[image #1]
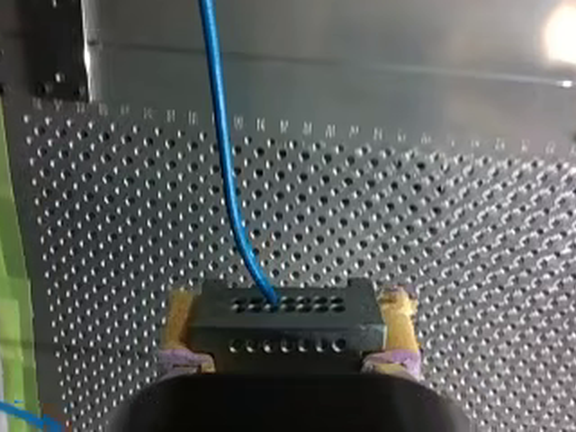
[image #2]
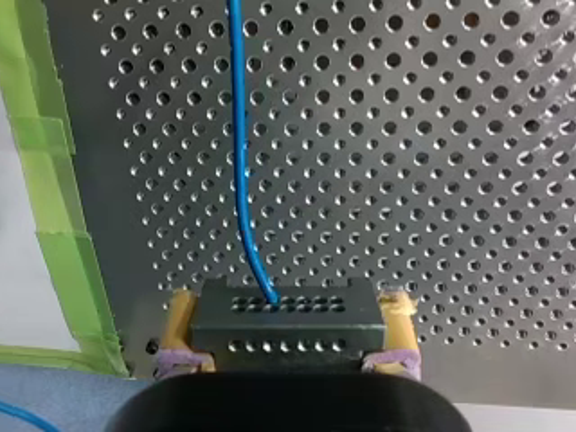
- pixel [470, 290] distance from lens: 39 cm
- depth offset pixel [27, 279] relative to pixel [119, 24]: 12 cm
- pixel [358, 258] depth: 38 cm
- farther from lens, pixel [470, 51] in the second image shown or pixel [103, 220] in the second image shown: pixel [103, 220] in the second image shown
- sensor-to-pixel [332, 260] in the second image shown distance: 39 cm
